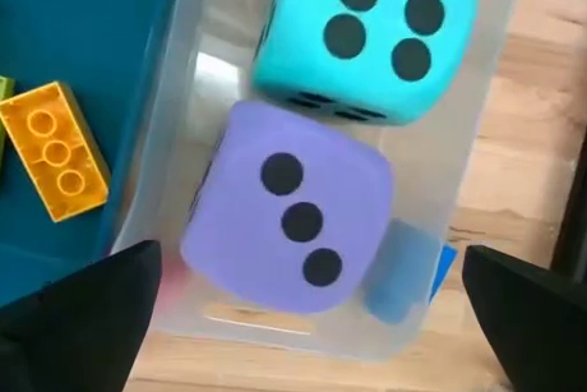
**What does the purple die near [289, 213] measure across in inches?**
Approximately 3.1 inches

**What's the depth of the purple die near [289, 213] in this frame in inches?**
Approximately 6.5 inches

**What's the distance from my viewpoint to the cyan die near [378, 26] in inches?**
Approximately 6.2 inches

